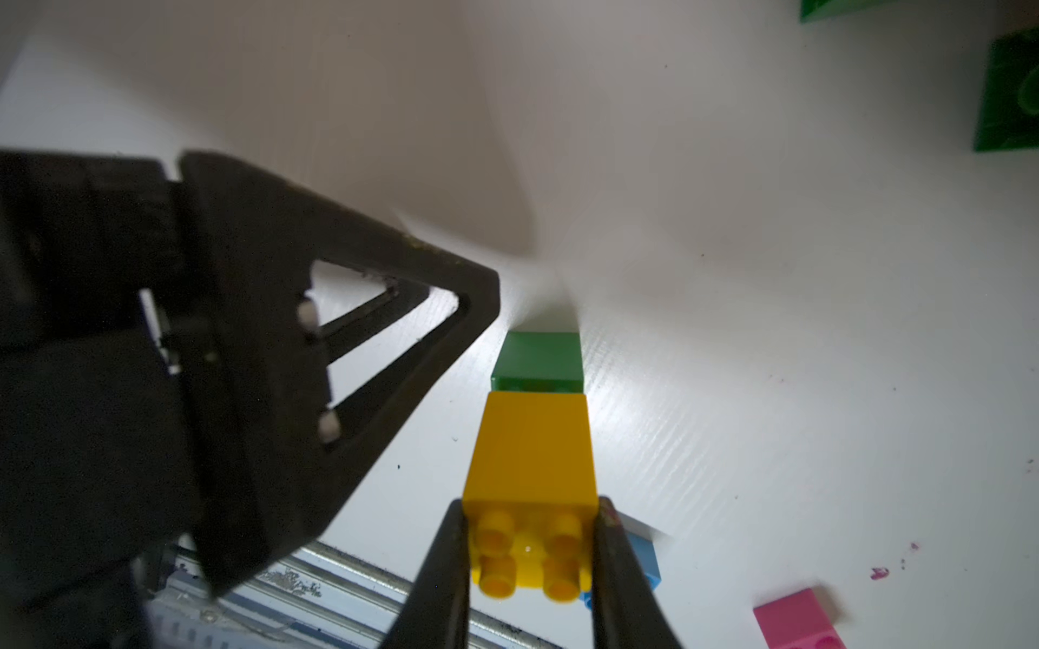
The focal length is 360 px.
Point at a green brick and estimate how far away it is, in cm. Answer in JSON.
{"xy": [539, 359], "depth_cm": 13.5}
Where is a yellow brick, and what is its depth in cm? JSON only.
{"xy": [528, 498], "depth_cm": 8.3}
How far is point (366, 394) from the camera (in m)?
0.082
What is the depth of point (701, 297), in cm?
14.5
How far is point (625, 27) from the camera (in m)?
0.119
